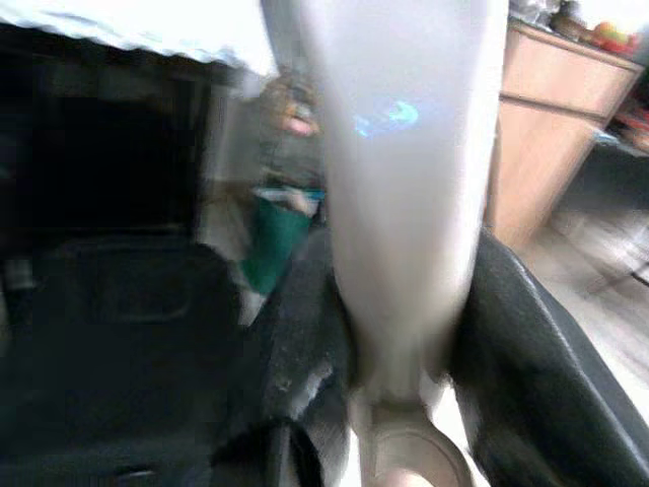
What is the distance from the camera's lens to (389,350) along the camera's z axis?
0.065m

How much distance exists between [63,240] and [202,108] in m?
0.445

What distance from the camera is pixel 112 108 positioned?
83.2cm

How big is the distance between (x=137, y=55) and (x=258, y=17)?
197 millimetres

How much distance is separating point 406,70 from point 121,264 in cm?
88.4

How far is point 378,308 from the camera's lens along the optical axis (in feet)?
0.198

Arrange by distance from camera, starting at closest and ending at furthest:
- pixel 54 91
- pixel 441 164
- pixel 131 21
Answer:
pixel 441 164 → pixel 131 21 → pixel 54 91

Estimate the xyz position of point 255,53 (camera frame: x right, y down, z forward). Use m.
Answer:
(-0.124, -0.299, 0.677)

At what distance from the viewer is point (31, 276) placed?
2.651ft

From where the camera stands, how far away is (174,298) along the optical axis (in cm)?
79.2

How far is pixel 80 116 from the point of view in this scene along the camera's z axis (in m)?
0.822

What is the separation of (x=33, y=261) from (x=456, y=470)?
1.030 m

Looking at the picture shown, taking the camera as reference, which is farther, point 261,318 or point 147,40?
point 147,40

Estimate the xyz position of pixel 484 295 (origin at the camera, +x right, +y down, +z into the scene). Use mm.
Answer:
(23, 9, 62)

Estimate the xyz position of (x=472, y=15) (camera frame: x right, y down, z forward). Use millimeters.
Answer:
(19, -29, 55)

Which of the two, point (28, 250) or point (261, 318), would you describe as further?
point (28, 250)

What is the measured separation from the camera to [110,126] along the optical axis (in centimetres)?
84.9

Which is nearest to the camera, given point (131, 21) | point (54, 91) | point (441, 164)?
point (441, 164)

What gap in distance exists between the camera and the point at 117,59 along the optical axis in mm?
608

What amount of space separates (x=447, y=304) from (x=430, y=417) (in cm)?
2.4

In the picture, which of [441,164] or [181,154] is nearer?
[441,164]

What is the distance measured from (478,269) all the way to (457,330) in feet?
0.034

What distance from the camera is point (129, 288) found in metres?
0.788
